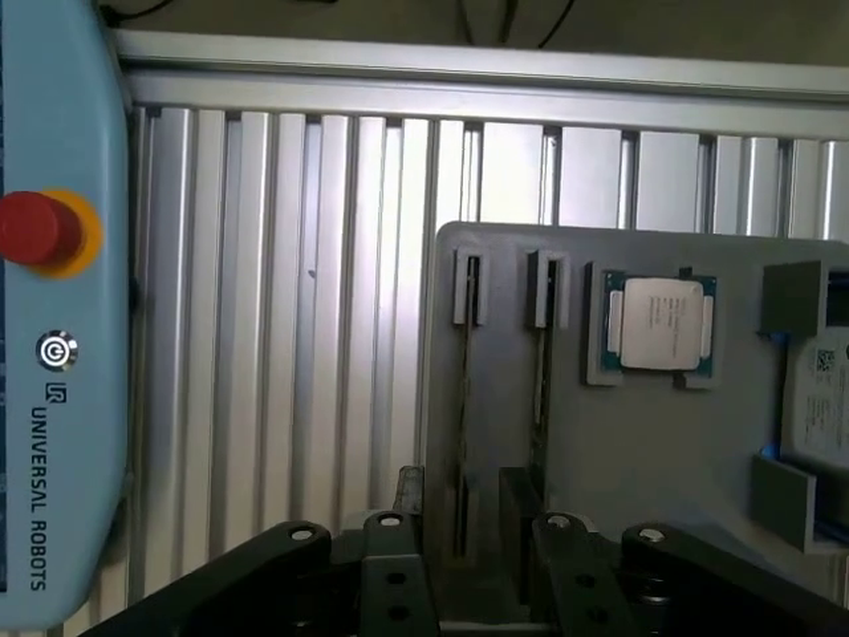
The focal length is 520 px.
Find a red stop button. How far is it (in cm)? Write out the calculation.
Position in the image: (40, 228)
Opposite edges: (41, 194), (41, 264)
Size in the image = 264 - 194 = 70 px
True size ~ 2.7 cm
Distance = focal length * true size / size in the image = 520 * 2.7 / 70 = 20.1 cm
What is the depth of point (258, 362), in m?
0.261
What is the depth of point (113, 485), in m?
0.225
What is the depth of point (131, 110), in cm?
25.8
